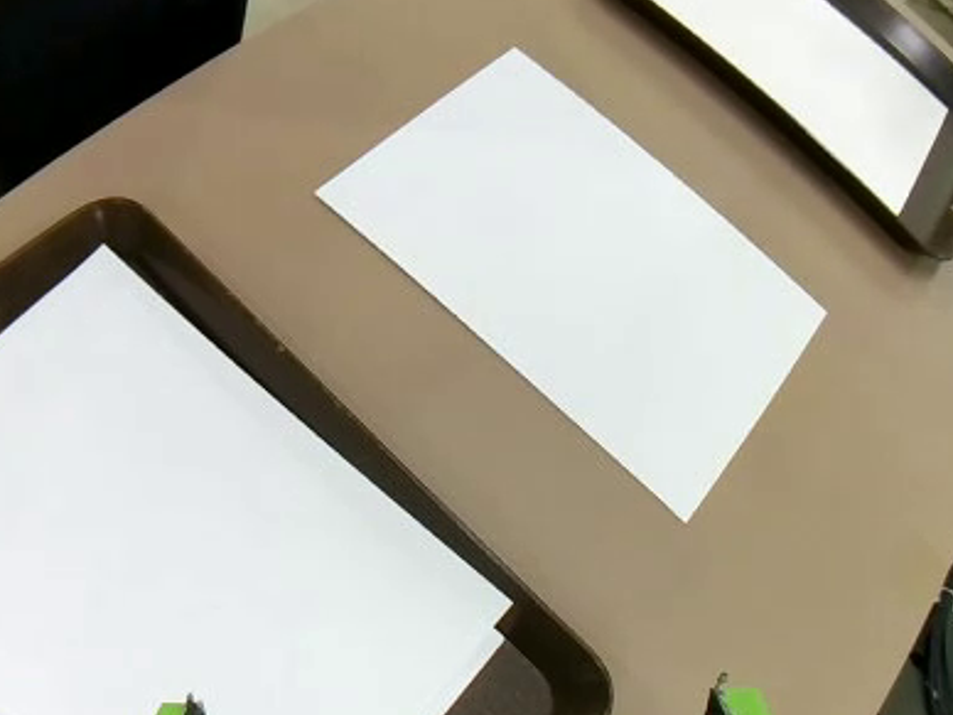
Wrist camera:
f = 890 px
What's the depth of the white sheet at pixel (526, 212) in this frame?
=> ~553 mm
How much length does the white sheet at pixel (526, 212) have?
=> ~296 mm
